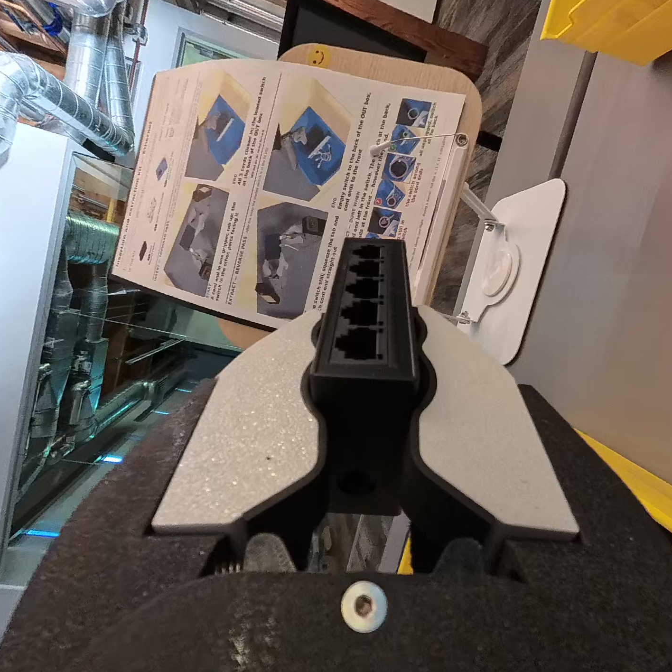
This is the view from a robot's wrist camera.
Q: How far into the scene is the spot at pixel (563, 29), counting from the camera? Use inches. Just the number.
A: 12.6
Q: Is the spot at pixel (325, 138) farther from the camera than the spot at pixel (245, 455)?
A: yes
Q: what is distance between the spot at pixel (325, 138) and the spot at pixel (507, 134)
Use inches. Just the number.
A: 13.1
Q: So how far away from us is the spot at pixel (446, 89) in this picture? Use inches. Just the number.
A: 15.2
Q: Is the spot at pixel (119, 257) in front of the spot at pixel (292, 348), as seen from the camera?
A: no
